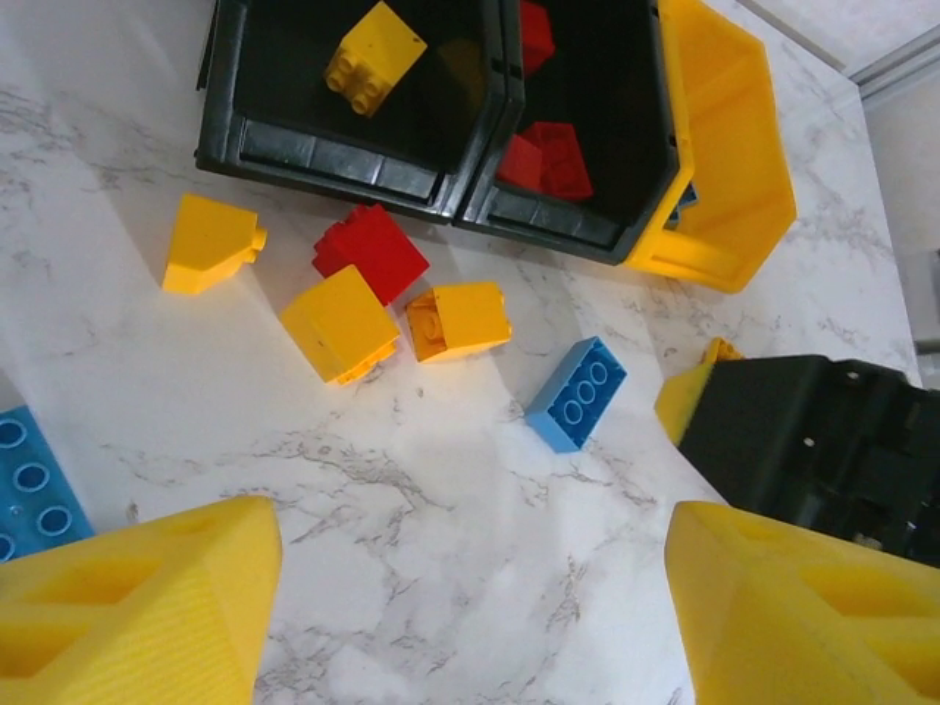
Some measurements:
To slide the yellow lego at x=379, y=47 horizontally in the image until it touches the long blue lego at x=576, y=395, which way does the yellow lego at x=379, y=47 move, right or left?
A. left
B. right
B

In a photo editor, should I drag the yellow brick at x=338, y=322 left or right to bring it horizontally closer to the long blue lego at x=576, y=395?
A. right
B. left
A

With y measured upward from the image's bottom edge, which of the yellow lego at x=379, y=47 or the long blue lego at x=576, y=395 comes first when sorting by y ascending?
A. the long blue lego
B. the yellow lego
A

If you swept your eyes up from the bottom edge of the picture, which of the yellow brick at x=338, y=322 or the yellow lego at x=379, y=47 would you come to first?
A. the yellow lego
B. the yellow brick
B

